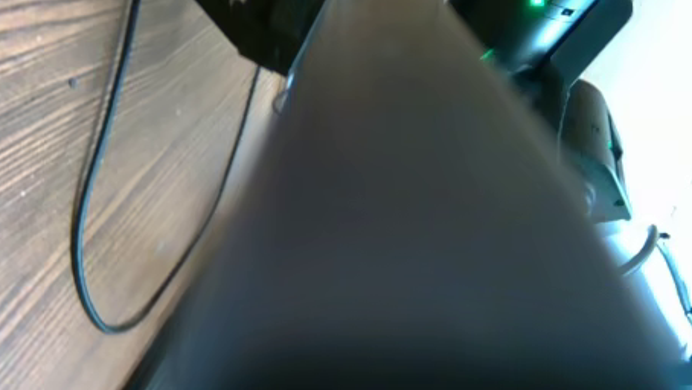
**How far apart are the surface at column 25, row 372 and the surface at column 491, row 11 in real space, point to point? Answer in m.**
0.303 metres

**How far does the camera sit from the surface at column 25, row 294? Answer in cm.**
25.0 centimetres

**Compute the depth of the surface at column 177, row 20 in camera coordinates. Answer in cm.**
31.4 centimetres

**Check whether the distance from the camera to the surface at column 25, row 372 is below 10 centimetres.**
no

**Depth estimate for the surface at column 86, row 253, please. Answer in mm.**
297 millimetres

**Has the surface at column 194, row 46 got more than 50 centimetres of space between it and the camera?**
no

